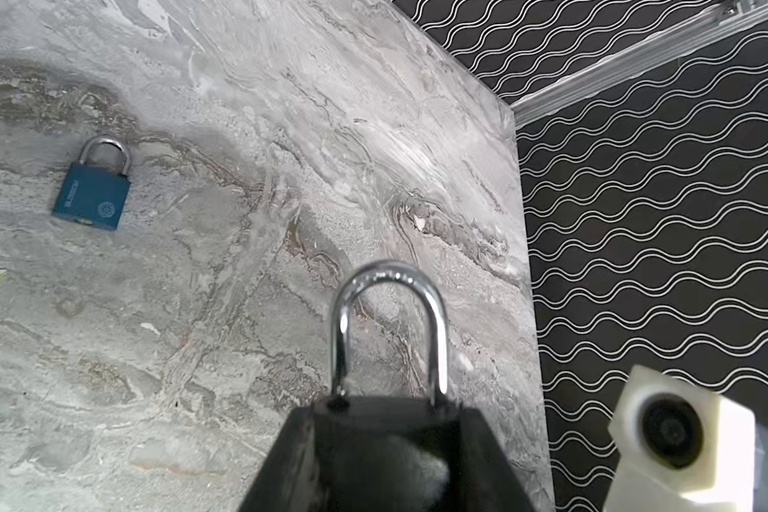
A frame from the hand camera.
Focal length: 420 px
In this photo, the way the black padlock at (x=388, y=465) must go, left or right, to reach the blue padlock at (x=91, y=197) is left.
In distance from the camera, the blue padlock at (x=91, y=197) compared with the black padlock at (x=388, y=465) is farther.
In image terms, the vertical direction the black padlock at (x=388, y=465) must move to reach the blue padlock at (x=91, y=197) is up.
